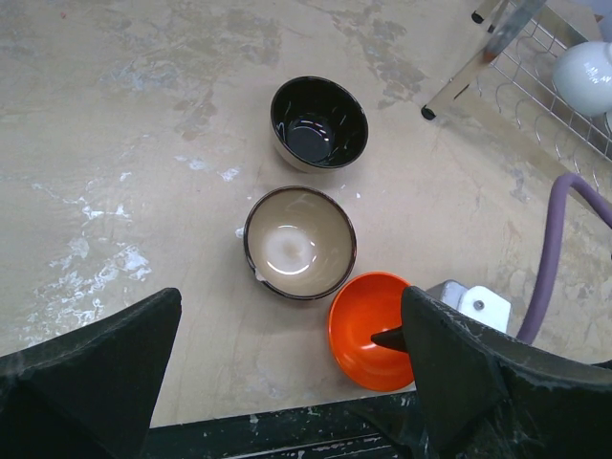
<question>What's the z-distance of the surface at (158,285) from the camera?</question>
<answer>Its depth is about 14.1 in.</answer>
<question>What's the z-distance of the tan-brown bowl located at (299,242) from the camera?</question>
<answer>Its depth is about 15.9 in.</answer>
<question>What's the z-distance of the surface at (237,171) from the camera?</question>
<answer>Its depth is about 16.5 in.</answer>
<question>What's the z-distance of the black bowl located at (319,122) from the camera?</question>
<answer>Its depth is about 17.7 in.</answer>
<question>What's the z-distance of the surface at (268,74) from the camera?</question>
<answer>Its depth is about 18.5 in.</answer>
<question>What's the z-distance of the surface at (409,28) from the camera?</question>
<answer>Its depth is about 23.0 in.</answer>
